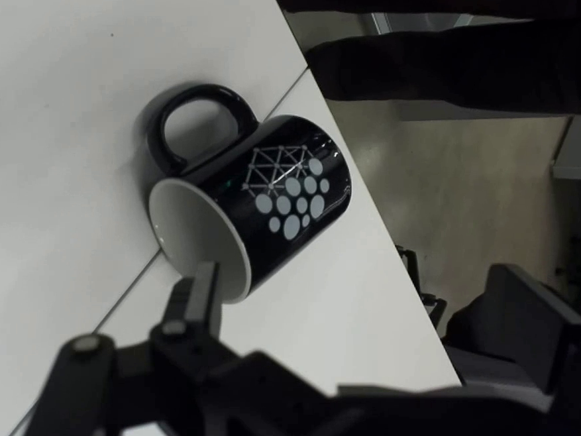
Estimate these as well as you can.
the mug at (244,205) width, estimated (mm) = 115
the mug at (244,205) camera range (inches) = 9.5
